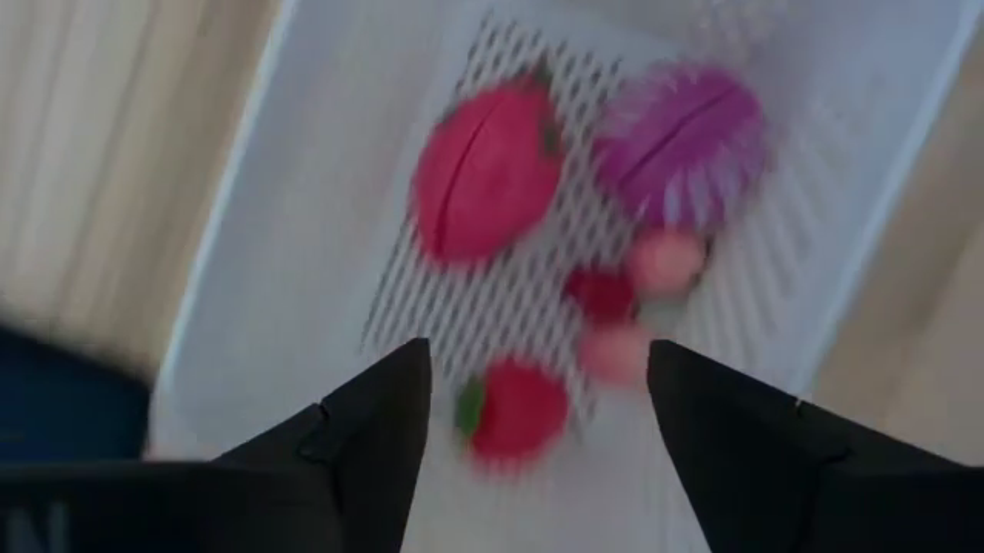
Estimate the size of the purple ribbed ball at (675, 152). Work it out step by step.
True size ≈ 5.6 cm
Endpoints: (625, 213), (737, 79)
Size in the image = √((737 - 625)² + (213 - 79)²) = 175 px
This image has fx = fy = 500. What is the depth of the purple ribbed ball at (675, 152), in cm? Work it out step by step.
Distance = focal length · true size / size in the image = 500 · 5.6 / 175 = 16.0 cm
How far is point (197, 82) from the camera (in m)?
0.231
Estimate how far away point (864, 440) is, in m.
0.063
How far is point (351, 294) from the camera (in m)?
0.225
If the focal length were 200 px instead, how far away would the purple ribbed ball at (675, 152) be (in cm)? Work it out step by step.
Distance = focal length · true size / size in the image = 200 · 5.6 / 175 = 6.4 cm
